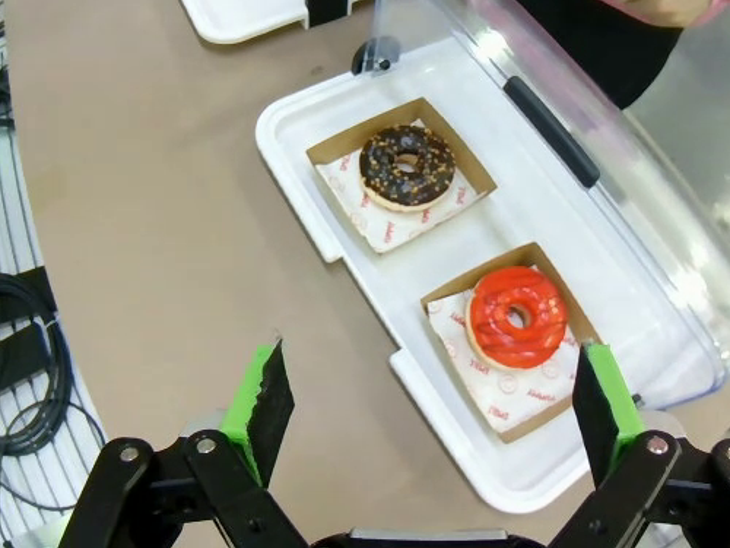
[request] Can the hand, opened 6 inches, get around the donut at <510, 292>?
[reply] Yep.
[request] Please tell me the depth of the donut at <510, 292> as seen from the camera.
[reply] 17.9 inches.
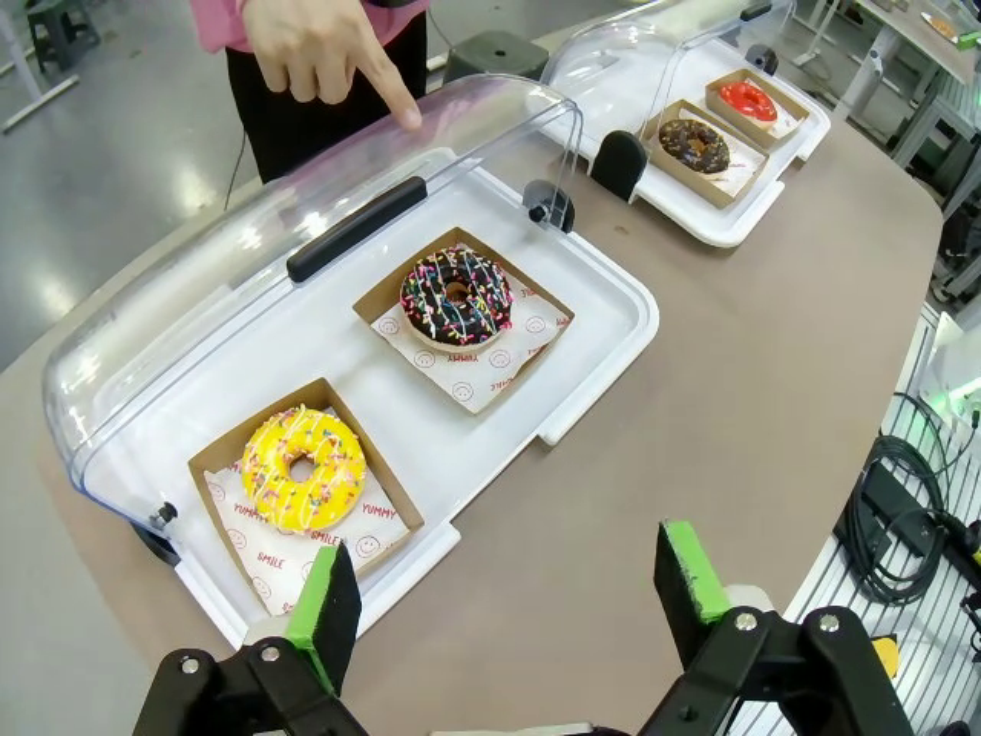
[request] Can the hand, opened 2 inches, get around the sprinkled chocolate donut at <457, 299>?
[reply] Nope.
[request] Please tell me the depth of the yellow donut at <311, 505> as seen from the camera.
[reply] 14.6 inches.
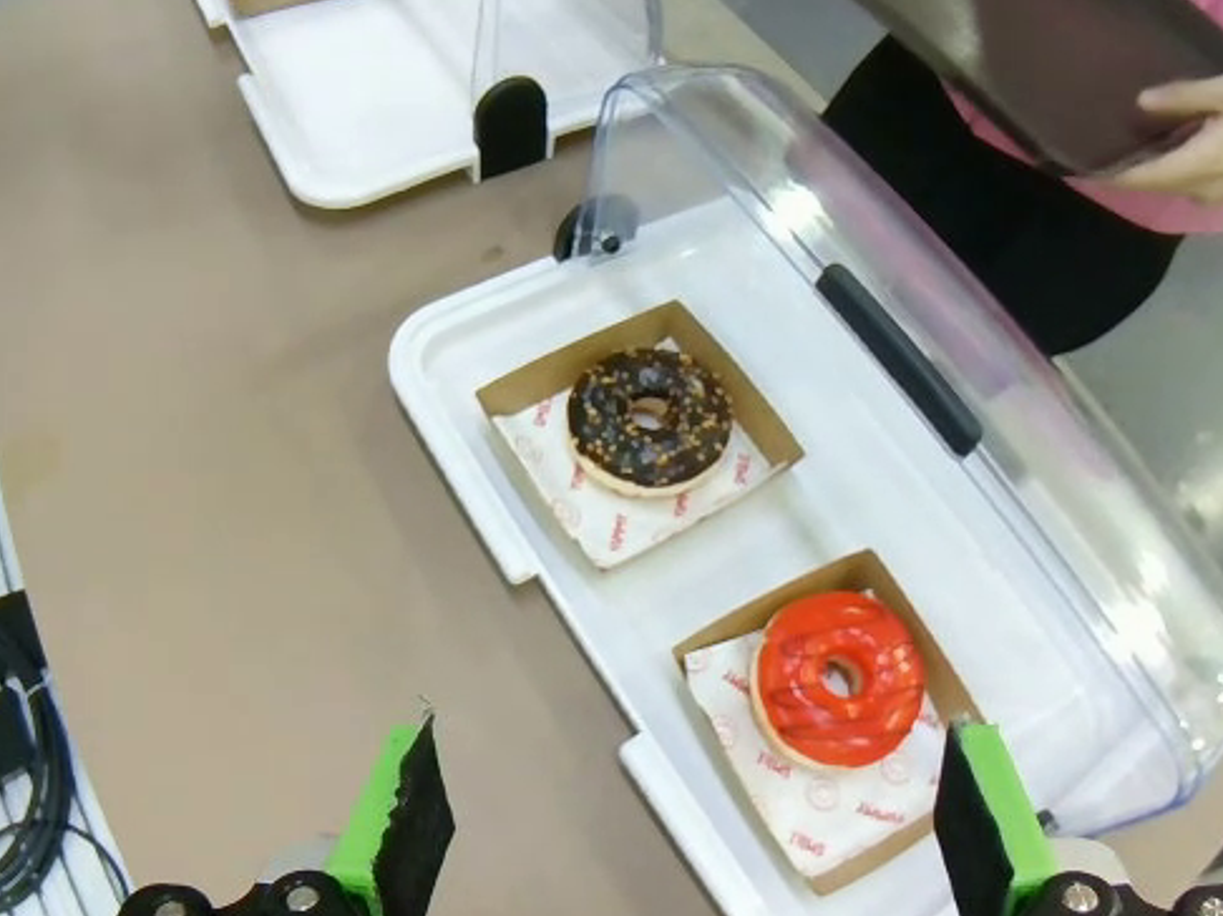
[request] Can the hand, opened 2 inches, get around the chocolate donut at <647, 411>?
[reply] Nope.
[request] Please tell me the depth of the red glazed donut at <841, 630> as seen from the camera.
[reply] 18.0 inches.
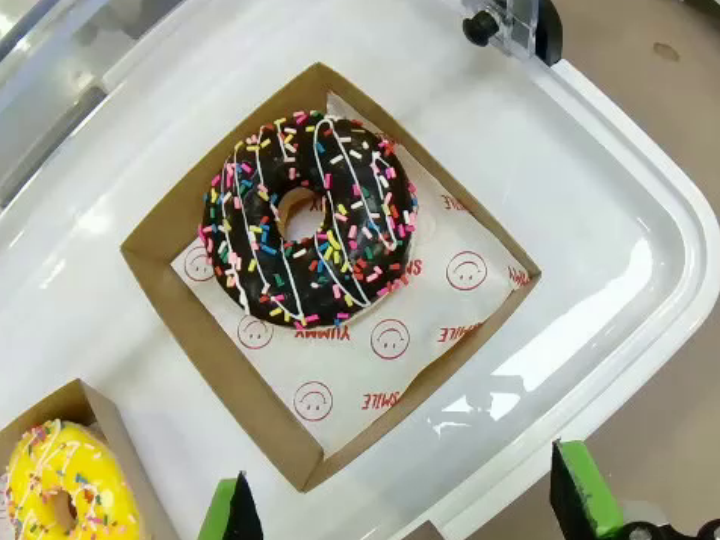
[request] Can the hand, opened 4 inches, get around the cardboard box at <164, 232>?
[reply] Nope.
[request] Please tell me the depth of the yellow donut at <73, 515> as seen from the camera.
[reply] 9.3 inches.
